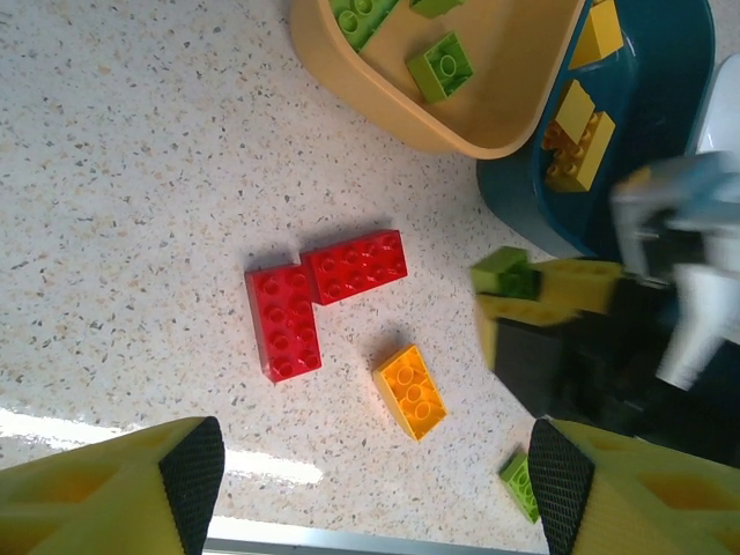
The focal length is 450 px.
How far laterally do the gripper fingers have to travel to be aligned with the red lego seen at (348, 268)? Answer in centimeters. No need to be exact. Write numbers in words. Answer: Left by two centimetres.
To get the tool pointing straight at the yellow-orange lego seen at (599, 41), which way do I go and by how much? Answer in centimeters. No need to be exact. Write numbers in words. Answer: Right by seventeen centimetres, then up by eight centimetres.
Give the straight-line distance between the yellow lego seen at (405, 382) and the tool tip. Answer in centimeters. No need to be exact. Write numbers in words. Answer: Twenty-one centimetres.
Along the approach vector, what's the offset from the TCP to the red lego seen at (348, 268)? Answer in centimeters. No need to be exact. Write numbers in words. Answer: Eighteen centimetres.
